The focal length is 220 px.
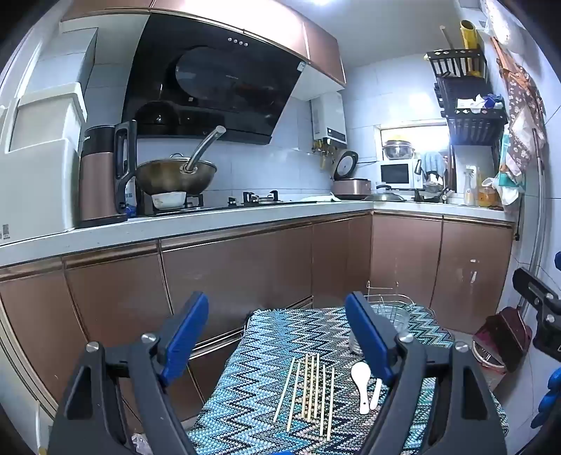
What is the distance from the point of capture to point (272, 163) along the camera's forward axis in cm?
139.8

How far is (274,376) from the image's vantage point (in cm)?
40.0

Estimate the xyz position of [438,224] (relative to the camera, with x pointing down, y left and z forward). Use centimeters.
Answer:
(-6.2, -86.7, 92.4)

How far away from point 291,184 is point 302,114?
0.611 m

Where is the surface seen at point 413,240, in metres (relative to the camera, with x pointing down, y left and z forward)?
(0.026, -0.773, 1.052)

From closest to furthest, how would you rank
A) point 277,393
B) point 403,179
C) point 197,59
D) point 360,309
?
point 360,309, point 277,393, point 197,59, point 403,179

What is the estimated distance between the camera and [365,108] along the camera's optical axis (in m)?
1.620

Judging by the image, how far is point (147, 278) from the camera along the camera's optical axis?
0.444m

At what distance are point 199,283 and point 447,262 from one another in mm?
1197

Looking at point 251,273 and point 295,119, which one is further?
point 295,119

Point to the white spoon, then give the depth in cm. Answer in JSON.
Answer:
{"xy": [361, 385], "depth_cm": 33.4}

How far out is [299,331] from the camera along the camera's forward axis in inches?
22.27

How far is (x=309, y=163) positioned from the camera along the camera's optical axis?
5.377 feet

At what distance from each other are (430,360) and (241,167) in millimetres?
1303

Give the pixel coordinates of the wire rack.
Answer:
(391,308)

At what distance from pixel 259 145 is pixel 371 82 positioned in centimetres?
133.5

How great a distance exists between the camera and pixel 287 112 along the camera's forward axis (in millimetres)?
1437

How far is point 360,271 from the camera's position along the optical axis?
1.194 meters

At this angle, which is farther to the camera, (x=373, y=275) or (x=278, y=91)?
(x=373, y=275)
